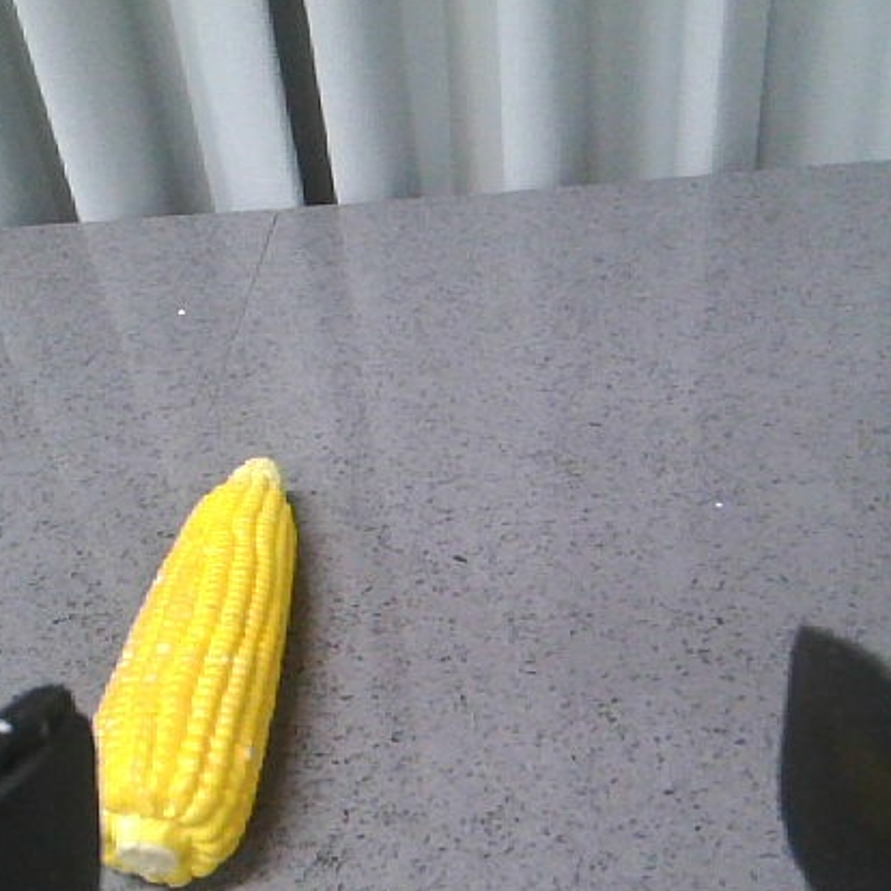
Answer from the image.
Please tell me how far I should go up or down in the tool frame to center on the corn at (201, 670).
down: 98 mm

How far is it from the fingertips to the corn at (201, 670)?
roughly 215 mm

